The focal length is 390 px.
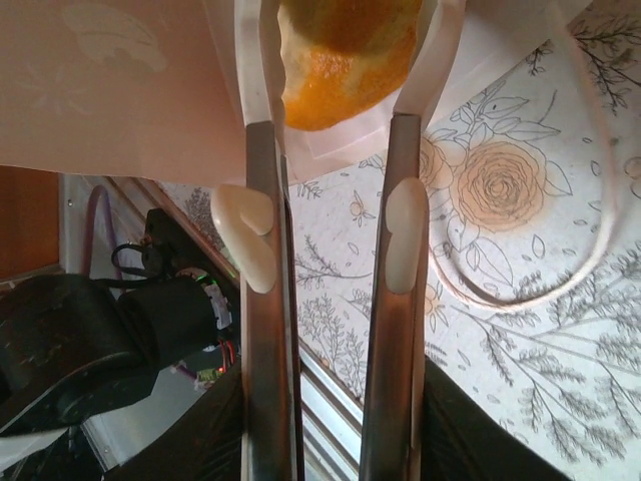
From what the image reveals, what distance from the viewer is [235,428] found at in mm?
61

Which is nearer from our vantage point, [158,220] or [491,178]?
[491,178]

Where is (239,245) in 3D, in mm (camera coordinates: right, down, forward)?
(-16, 0, 76)

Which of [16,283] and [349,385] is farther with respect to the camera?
[16,283]

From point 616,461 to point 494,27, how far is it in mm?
187

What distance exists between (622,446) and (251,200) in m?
0.186

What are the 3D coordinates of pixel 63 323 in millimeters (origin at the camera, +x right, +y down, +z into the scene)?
(-145, 44, 216)

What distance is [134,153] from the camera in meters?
0.153

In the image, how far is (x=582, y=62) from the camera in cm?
14.0

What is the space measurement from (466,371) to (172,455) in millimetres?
177

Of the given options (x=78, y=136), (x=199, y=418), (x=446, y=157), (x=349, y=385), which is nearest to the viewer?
(x=199, y=418)

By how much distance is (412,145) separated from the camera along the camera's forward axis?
8.0 cm

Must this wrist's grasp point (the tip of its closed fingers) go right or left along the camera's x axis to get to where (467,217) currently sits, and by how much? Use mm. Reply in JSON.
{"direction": "right", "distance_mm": 65}

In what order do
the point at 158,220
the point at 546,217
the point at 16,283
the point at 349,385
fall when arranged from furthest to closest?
the point at 16,283
the point at 158,220
the point at 349,385
the point at 546,217

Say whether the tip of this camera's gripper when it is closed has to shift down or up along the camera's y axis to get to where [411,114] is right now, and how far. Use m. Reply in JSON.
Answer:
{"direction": "up", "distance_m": 0.060}

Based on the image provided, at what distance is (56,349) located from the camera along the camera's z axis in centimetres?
20.7

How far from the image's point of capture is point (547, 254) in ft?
0.532

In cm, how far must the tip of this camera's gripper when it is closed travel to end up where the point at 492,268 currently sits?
11.4

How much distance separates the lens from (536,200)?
160 millimetres

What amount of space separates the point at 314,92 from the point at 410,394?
0.367ft

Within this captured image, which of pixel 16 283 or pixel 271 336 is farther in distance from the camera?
pixel 16 283

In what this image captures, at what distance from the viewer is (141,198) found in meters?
0.373

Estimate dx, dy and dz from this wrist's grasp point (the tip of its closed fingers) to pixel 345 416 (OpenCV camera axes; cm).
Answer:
(1.3, 8.4, 16.6)

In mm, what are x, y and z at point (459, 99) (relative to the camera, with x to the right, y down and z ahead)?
(60, -64, 171)

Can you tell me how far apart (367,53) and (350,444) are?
24.0 cm

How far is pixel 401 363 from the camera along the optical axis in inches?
2.76

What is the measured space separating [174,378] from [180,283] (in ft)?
0.564
